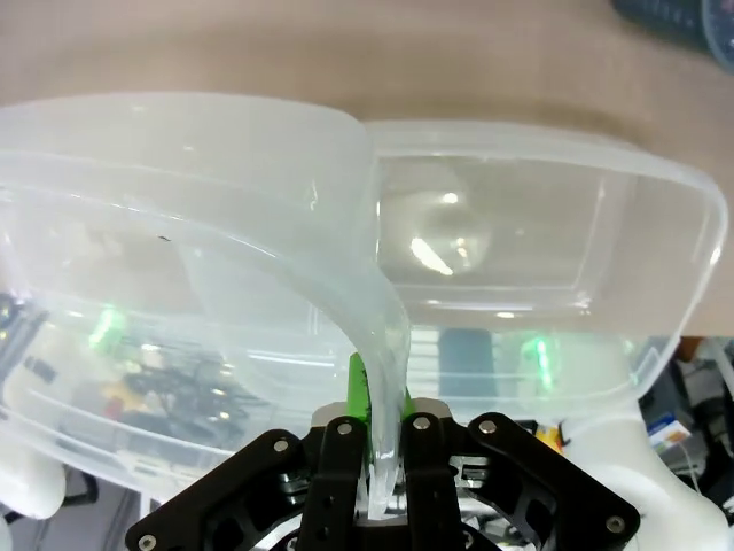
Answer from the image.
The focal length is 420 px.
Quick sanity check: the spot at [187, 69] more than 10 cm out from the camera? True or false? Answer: true
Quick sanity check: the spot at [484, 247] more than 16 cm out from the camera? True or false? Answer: true
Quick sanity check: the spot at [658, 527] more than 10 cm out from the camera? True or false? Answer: true
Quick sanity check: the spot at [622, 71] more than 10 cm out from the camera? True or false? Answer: true
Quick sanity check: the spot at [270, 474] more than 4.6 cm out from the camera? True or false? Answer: true
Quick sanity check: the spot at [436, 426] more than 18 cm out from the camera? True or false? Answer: false
